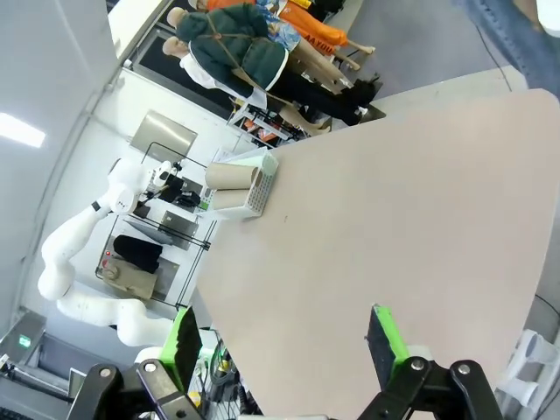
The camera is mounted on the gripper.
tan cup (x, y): not in frame
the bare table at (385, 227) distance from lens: 0.46 meters
